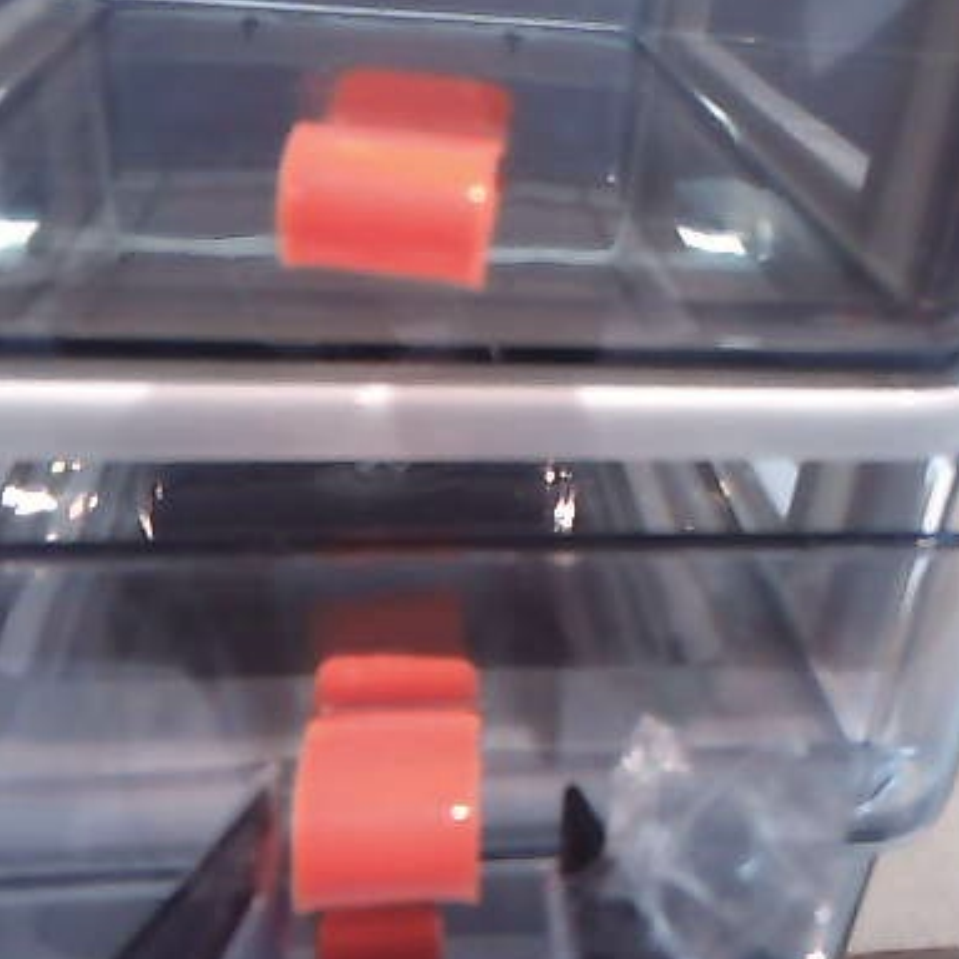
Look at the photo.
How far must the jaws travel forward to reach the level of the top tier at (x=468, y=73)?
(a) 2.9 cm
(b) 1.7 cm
(a) 2.9 cm
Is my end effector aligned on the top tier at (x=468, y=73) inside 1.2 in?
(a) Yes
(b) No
(b) No
